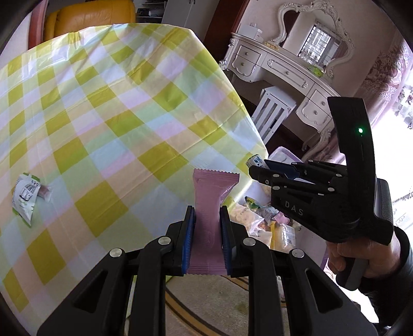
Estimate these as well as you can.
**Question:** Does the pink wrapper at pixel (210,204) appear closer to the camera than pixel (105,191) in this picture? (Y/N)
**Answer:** Y

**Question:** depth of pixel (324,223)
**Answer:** 0.084 m

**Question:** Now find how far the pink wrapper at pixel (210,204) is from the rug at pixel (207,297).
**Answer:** 0.096 m

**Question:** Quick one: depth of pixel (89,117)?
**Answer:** 0.225 m

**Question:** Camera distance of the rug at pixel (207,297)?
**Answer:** 0.117 m

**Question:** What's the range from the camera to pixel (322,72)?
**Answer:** 0.936 m

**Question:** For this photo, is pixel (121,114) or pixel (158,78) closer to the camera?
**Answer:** pixel (121,114)

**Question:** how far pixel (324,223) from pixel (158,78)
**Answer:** 0.368 m

